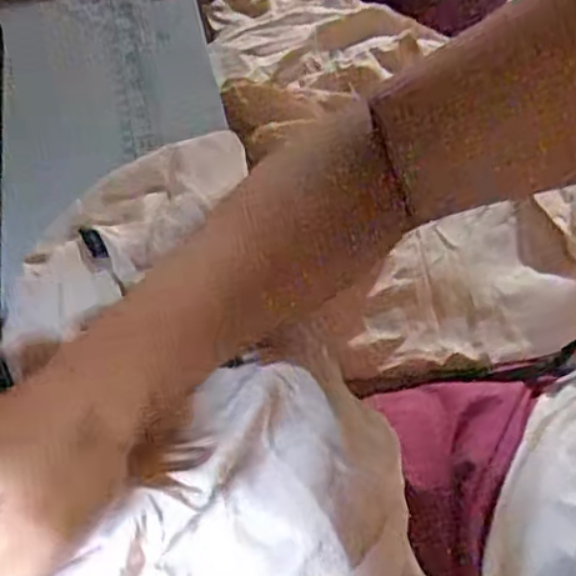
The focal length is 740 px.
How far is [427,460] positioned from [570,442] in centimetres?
7.2

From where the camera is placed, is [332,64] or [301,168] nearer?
[301,168]

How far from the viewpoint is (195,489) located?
0.253m

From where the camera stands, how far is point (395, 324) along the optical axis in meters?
0.519

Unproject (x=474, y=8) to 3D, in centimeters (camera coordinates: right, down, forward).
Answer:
(35.7, -54.9, 155.3)

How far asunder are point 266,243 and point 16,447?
175mm

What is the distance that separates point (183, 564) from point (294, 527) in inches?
1.70

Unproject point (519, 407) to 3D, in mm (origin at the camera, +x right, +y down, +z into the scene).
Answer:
(132, 70, 452)

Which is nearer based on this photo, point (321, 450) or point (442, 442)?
point (321, 450)

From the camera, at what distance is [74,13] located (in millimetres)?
469

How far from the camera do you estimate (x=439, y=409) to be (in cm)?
45.4

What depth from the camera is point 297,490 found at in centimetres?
28.2

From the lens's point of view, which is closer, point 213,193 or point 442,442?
point 213,193

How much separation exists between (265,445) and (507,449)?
7.67 inches

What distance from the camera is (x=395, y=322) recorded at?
0.519 meters

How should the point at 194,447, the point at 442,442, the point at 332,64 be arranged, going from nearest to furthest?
the point at 194,447, the point at 442,442, the point at 332,64

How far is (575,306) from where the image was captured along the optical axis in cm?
53.7

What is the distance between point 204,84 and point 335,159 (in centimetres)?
23.3

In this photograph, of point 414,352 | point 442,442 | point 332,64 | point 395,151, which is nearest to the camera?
point 395,151

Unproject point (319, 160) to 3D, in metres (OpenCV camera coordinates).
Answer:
(0.013, -0.058, 0.348)

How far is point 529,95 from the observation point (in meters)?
0.319

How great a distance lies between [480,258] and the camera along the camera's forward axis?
1.843 ft

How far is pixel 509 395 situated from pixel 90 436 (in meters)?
0.310
